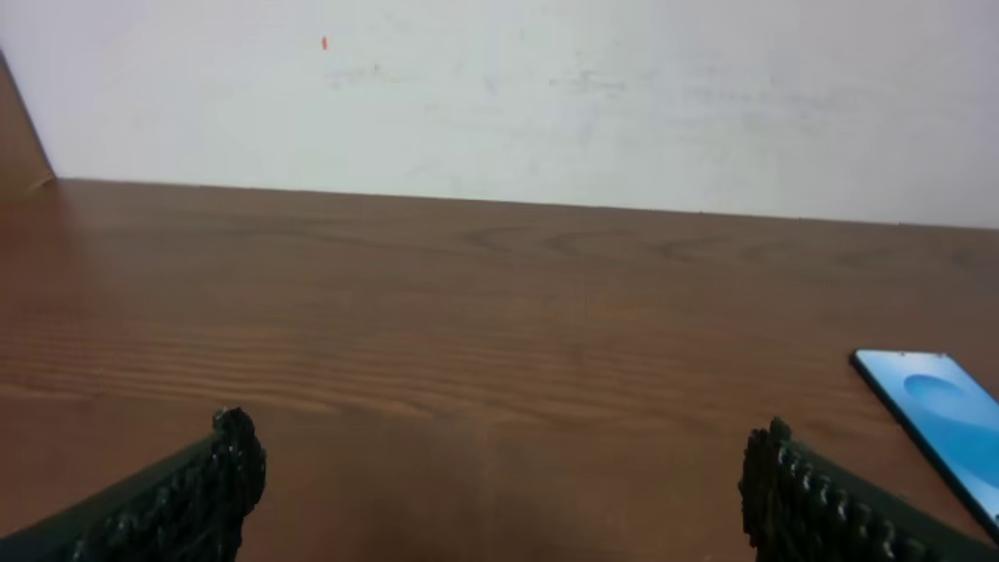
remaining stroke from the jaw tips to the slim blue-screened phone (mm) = 193
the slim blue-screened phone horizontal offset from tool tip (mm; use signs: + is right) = 295
